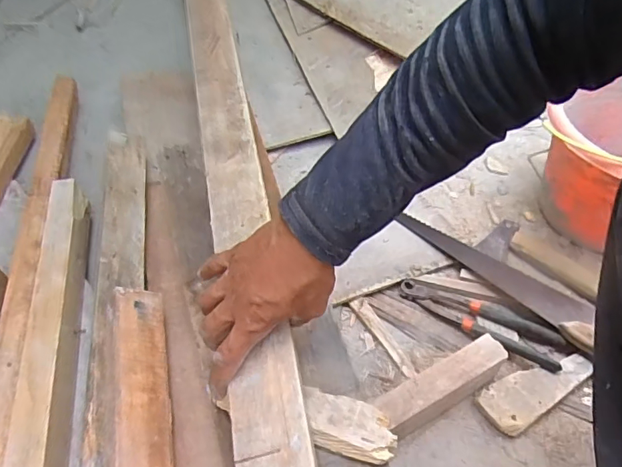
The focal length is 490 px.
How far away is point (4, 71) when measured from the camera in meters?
1.18

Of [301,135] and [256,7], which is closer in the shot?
[301,135]

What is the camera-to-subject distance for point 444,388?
1.879 feet

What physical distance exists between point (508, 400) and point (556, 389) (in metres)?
0.07

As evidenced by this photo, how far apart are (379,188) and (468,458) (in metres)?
0.39

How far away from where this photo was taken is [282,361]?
1.408 ft

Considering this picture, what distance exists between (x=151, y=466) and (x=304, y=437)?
0.625 feet

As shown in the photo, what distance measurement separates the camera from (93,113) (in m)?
1.04

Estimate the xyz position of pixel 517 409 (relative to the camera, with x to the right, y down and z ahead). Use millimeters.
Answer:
(246, 210, 586)

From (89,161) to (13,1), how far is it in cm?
87.4

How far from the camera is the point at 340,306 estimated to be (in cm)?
69.9

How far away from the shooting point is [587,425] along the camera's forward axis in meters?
0.59

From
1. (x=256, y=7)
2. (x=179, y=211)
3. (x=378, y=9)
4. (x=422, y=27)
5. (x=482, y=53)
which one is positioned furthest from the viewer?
(x=256, y=7)

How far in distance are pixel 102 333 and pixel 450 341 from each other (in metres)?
0.44

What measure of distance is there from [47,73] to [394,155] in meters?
1.11

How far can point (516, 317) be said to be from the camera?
661 mm

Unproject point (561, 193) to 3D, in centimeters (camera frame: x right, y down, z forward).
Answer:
(35.8, -5.7, 70.2)

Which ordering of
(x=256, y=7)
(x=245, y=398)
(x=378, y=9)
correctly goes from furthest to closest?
(x=256, y=7) > (x=378, y=9) > (x=245, y=398)

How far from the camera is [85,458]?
49.9cm

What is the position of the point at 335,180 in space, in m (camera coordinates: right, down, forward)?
(0.018, -0.039, 0.364)

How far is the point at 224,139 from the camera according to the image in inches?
23.56

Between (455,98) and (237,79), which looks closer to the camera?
(455,98)

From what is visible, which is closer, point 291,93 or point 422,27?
point 422,27
